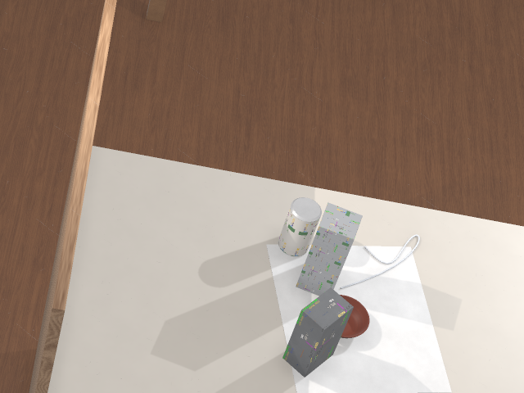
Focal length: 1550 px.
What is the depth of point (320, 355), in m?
3.040
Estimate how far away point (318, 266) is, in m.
3.143
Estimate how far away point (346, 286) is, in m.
3.233
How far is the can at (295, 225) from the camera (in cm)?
320.0
